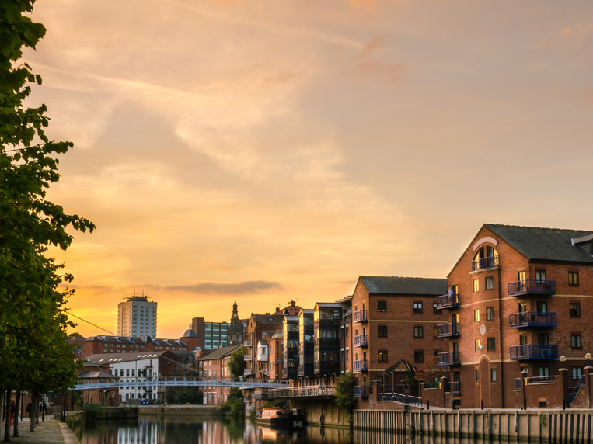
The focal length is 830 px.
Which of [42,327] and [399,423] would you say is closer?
[42,327]

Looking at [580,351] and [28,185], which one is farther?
[580,351]

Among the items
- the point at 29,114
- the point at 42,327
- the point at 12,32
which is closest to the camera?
the point at 12,32

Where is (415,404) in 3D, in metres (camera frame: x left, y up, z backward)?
(-10.95, -16.83, -76.16)

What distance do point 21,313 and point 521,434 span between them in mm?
49435

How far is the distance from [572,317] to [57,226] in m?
61.7

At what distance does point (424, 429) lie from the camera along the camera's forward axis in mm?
69530

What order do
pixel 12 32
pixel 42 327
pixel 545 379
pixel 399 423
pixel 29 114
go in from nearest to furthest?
pixel 12 32 < pixel 29 114 < pixel 42 327 < pixel 545 379 < pixel 399 423

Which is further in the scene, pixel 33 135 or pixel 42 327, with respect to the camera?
pixel 42 327

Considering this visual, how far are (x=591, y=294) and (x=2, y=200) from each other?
63822 millimetres

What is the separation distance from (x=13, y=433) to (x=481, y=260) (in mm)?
41040

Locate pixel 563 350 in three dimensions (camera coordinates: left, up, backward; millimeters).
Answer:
(-21818, -10497, -66978)

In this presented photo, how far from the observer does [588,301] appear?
225ft

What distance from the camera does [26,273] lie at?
12311 millimetres

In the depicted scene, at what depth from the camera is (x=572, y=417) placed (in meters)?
52.8

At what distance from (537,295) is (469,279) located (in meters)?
8.84

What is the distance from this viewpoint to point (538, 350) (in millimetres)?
65482

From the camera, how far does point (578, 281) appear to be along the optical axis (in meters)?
68.6

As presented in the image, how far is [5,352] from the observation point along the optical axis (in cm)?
2522

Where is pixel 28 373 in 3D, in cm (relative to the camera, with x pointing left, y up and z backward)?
(1132, -644, -3593)

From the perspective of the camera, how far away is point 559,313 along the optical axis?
67.4 m

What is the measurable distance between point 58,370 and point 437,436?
34.9 metres

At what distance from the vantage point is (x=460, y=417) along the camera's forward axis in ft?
210
